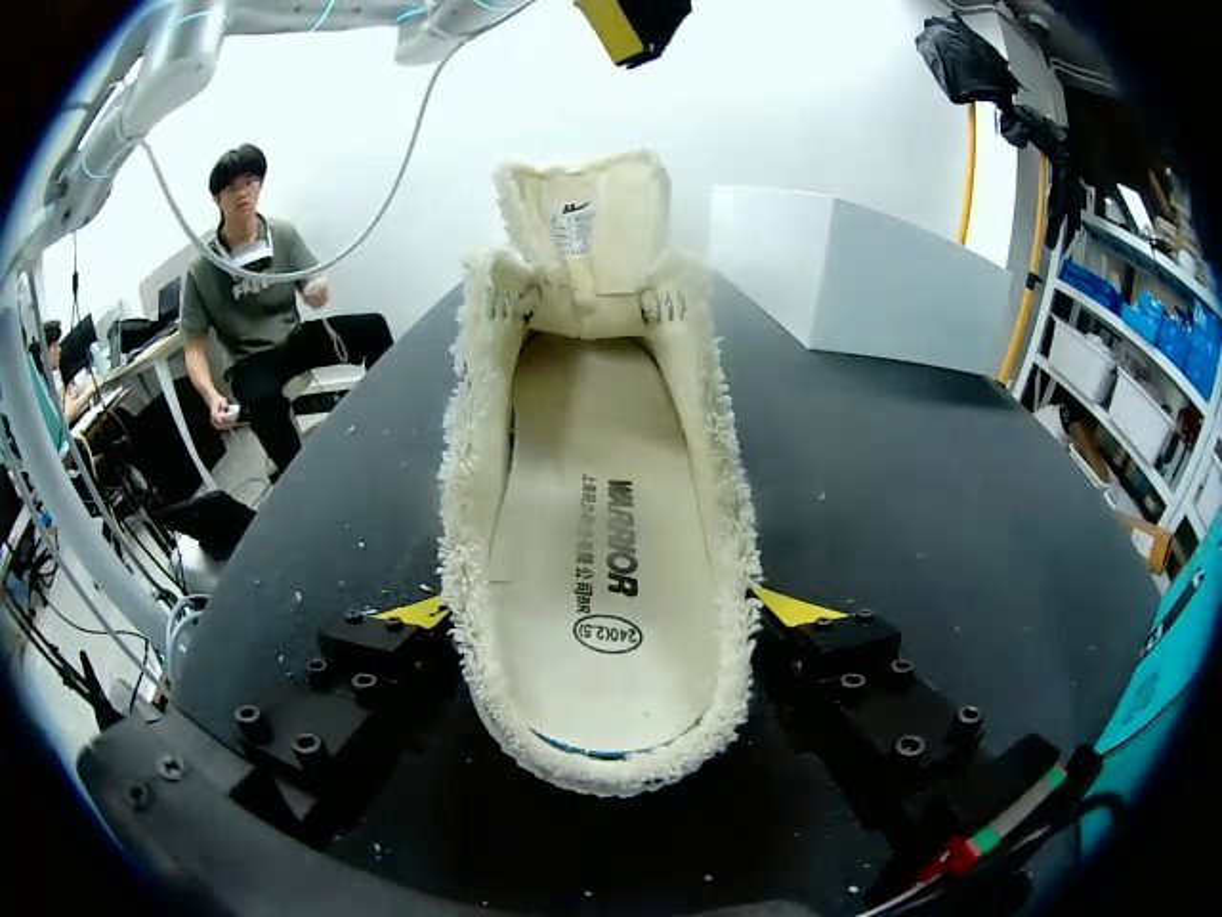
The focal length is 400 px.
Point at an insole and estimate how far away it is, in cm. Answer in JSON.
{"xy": [604, 621], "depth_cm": 9.6}
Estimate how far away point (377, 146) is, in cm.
93.9
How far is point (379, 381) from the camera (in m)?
0.267
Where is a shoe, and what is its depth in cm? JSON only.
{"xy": [600, 558], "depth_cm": 11.2}
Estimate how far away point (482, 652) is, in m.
0.075
